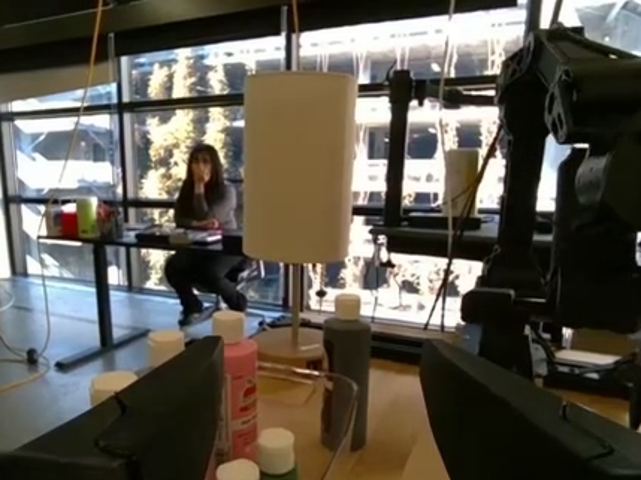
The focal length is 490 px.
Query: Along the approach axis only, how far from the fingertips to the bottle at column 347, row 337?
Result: 13.3 inches
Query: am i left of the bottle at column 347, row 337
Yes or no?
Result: Yes
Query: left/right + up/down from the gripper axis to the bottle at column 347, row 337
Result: Right: 2.3 inches; down: 6.7 inches
